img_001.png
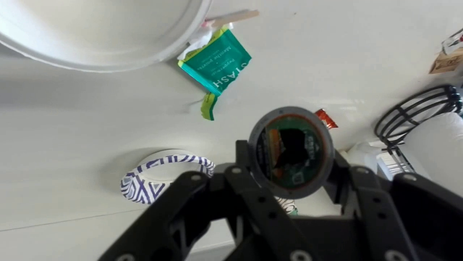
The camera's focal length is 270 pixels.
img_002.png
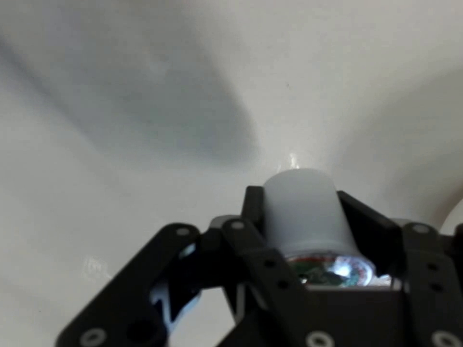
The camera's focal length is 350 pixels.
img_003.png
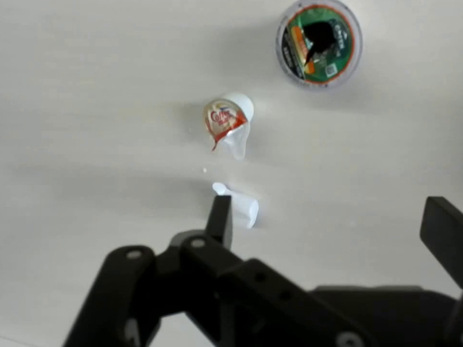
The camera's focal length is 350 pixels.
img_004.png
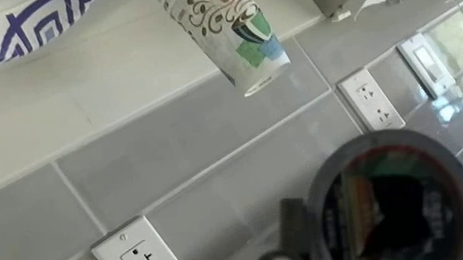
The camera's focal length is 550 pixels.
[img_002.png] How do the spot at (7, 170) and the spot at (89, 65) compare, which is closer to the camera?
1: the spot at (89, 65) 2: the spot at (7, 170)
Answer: 1: the spot at (89, 65)
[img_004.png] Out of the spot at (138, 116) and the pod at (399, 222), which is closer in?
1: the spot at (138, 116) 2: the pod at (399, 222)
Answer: 2: the pod at (399, 222)
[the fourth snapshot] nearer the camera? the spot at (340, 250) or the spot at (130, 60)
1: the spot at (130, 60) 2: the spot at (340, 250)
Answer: 2: the spot at (340, 250)
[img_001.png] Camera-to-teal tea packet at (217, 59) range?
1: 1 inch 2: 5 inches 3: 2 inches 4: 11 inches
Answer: 4: 11 inches
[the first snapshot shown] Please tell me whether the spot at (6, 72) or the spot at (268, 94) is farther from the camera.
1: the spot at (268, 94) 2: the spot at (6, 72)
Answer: 1: the spot at (268, 94)
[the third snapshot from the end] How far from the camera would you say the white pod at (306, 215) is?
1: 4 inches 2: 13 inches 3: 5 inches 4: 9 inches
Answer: 3: 5 inches
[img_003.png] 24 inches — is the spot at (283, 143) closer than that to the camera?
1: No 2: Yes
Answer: 2: Yes
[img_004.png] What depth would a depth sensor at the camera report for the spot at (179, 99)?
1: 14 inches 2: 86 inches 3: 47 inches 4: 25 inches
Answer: 4: 25 inches
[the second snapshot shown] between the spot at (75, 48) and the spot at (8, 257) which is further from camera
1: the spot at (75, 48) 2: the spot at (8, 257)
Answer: 2: the spot at (8, 257)
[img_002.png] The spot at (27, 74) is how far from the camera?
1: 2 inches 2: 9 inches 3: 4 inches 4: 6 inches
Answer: 4: 6 inches
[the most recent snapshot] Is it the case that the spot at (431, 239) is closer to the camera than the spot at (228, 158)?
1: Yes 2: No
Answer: 1: Yes
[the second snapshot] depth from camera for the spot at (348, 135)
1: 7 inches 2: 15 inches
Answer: 1: 7 inches
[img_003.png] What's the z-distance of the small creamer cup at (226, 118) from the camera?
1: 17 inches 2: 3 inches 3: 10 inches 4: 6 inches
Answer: 3: 10 inches
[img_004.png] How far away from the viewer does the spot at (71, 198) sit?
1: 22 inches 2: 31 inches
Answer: 1: 22 inches
